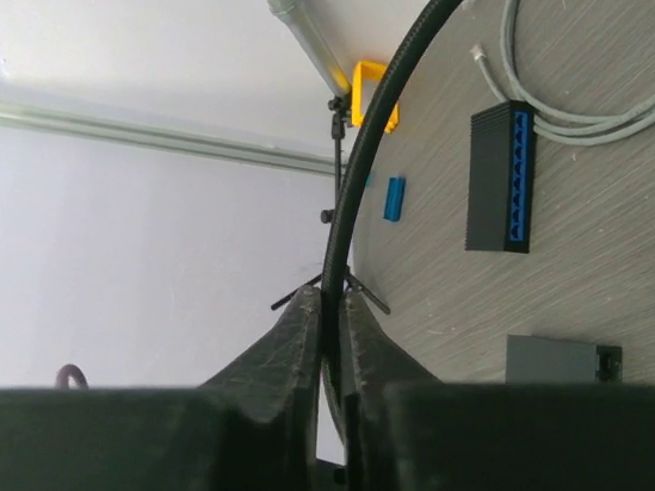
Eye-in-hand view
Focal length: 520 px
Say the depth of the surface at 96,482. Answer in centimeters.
3.2
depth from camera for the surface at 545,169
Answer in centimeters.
45.5
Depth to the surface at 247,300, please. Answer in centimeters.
89.5
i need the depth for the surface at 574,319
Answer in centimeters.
40.3
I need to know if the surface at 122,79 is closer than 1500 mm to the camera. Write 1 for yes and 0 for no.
1
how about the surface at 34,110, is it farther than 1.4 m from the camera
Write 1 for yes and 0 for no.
0
